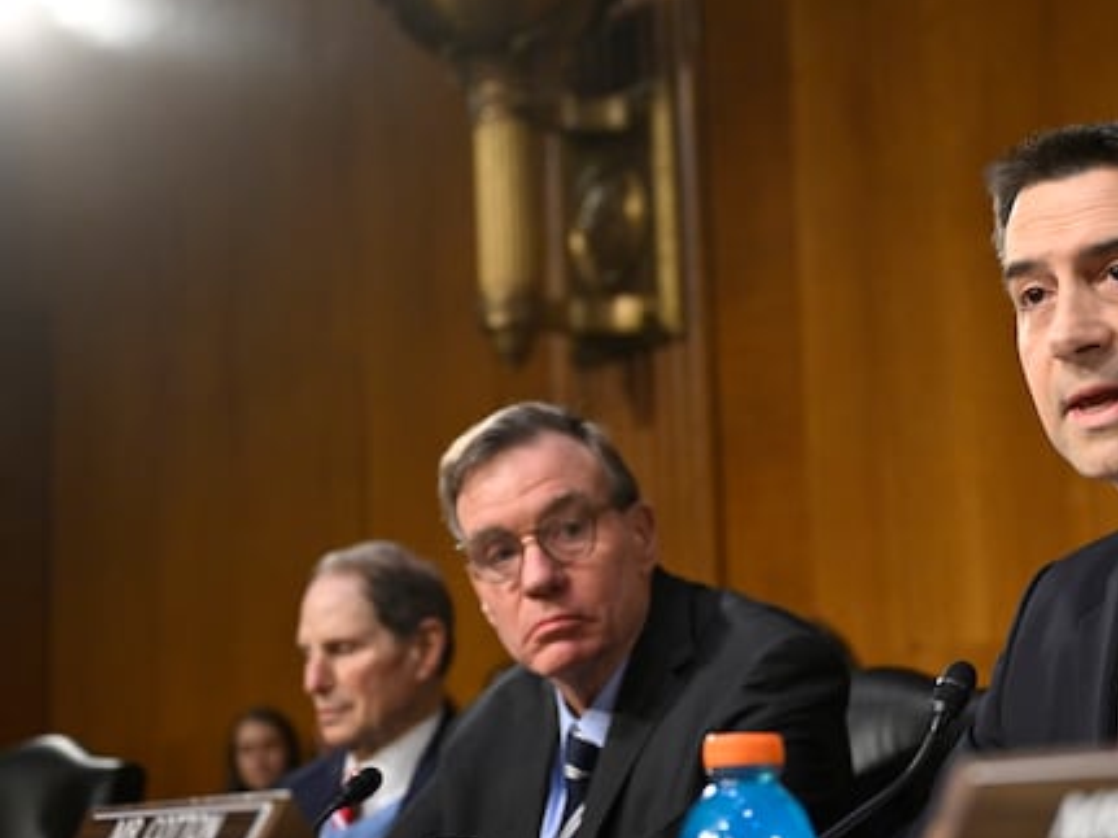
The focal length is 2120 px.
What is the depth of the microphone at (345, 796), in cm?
246.5
